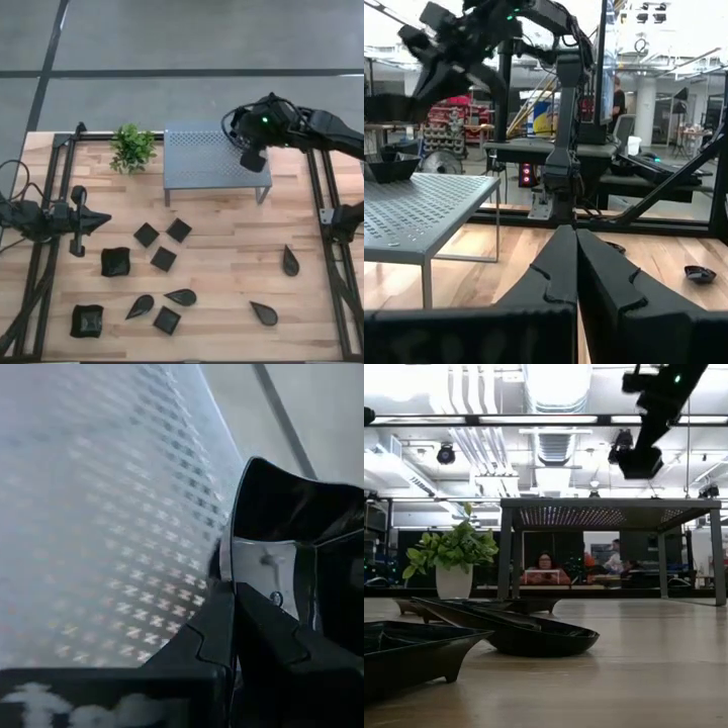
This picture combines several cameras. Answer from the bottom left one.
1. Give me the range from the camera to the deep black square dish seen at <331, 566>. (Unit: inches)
The camera is 5.9 inches from the deep black square dish seen at <331, 566>.
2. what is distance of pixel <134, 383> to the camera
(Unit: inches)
That's 17.0 inches.
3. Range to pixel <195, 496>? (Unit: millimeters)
Close to 420 millimeters.
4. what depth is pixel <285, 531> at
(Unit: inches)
Around 6.0 inches.
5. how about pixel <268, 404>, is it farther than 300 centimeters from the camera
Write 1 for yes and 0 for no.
0
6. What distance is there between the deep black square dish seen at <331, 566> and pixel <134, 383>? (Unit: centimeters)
Around 38.1 centimeters.
